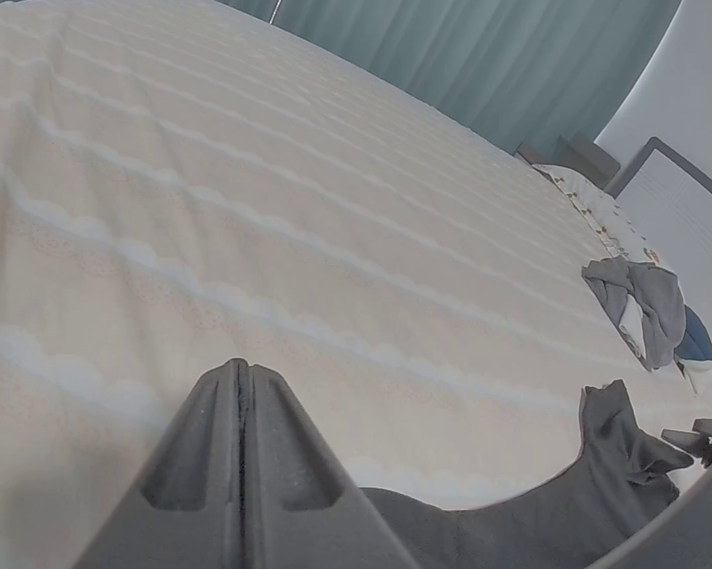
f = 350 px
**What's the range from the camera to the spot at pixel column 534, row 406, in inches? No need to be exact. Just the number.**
12

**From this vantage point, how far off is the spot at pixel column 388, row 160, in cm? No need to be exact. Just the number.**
49

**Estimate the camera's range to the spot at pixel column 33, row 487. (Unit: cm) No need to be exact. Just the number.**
9

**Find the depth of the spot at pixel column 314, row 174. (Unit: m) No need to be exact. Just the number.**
0.34

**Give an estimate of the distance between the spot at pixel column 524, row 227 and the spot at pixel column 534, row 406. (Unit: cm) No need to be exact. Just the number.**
44

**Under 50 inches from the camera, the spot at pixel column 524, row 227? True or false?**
true

